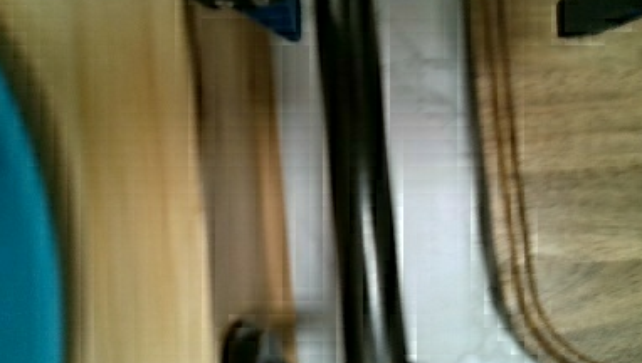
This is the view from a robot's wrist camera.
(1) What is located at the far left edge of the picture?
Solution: It is a blue object with a curved edge, only partly in view.
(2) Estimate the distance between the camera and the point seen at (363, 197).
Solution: 170 millimeters
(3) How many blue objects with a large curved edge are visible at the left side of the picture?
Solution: There is one such object.
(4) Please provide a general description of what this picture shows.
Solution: The picture is a blurry close view of light-brown wood-like surfaces on either side of a pale grey area crossed by a dark, shiny vertical strip, with part of a blue curved object at the left edge.
